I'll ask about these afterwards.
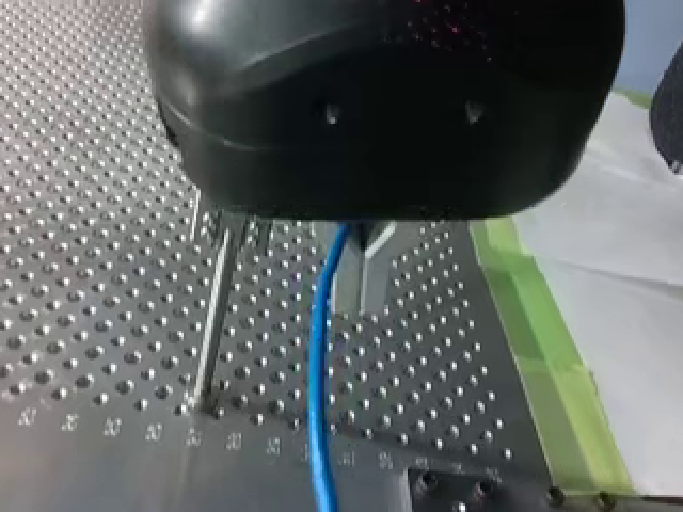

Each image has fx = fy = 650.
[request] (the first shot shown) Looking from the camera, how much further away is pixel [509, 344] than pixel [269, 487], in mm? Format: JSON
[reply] {"value_mm": 128}
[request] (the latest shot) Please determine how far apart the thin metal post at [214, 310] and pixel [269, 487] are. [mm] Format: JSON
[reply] {"value_mm": 90}
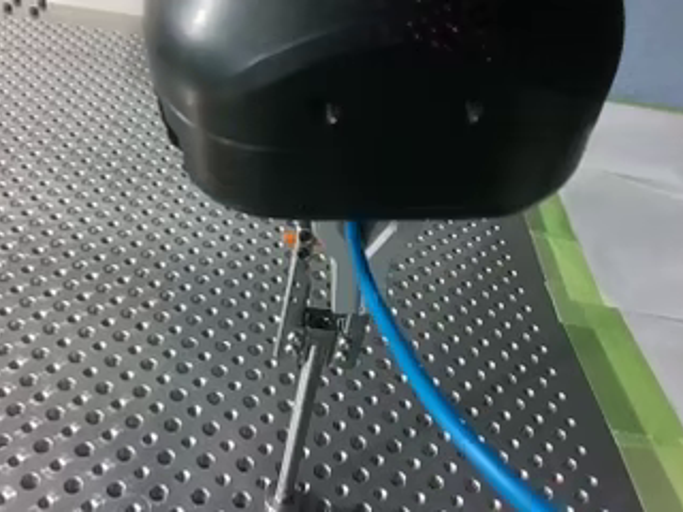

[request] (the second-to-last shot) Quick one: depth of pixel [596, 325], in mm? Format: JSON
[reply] {"value_mm": 479}
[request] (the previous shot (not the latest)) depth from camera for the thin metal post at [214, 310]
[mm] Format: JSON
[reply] {"value_mm": 296}
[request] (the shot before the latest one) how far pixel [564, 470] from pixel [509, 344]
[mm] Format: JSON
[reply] {"value_mm": 94}
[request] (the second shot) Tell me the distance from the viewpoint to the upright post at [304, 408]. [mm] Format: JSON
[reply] {"value_mm": 267}
